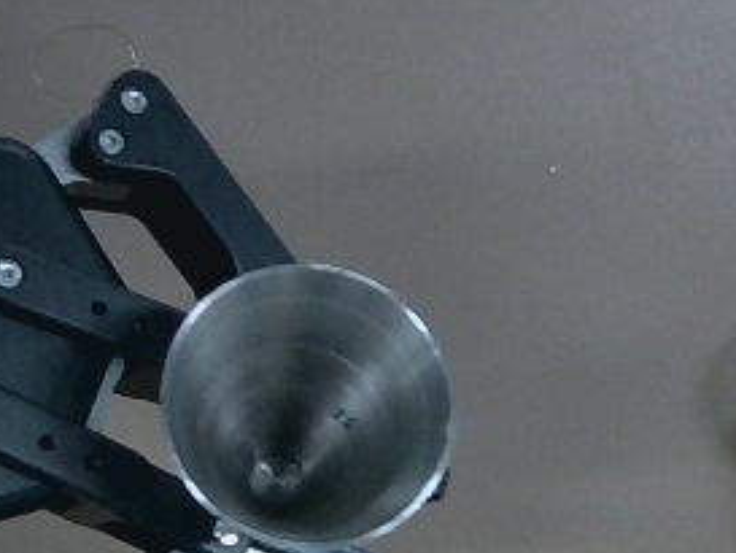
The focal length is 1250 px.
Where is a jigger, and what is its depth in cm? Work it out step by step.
Pixel: (303, 379)
Endpoints: (163, 405), (448, 405)
Size in the image = 448 - 163 = 285 px
True size ≈ 4.8 cm
Depth = focal length × true size / size in the image = 1250 × 4.8 / 285 = 21.1 cm
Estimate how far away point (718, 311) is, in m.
0.442
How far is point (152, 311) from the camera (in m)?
0.232
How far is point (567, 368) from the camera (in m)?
0.433
